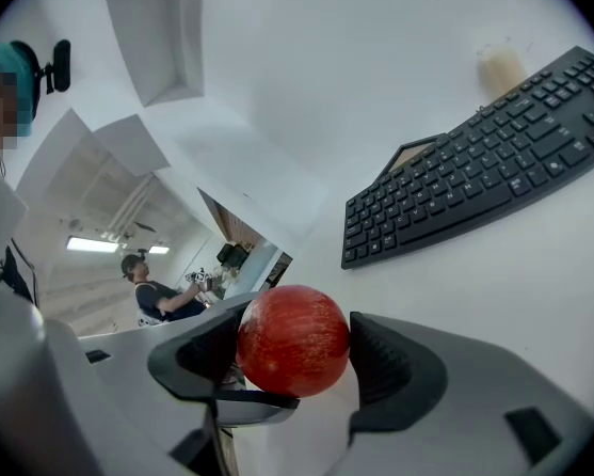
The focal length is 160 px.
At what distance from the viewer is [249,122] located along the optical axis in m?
0.437

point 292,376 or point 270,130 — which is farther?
point 270,130

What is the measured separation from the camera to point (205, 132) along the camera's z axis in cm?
40.6

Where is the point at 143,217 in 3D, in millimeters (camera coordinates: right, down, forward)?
(-3365, -434, 2697)

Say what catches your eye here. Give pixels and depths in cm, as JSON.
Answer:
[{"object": "apple", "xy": [293, 340], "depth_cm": 7.2}]

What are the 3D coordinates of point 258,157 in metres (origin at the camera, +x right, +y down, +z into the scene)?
(-0.118, -0.250, 0.460)

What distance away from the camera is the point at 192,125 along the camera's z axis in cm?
39.2

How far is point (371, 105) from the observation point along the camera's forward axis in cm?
24.2

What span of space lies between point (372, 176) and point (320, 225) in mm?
183

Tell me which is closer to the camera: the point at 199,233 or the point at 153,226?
the point at 153,226

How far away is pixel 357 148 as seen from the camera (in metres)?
0.347

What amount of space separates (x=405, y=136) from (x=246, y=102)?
0.422 meters

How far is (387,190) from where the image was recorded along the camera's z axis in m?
0.204

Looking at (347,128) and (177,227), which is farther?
(177,227)

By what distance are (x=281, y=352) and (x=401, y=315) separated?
0.404 ft

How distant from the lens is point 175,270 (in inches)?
184.36

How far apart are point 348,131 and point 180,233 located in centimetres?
549.9

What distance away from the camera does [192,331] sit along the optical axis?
56 mm
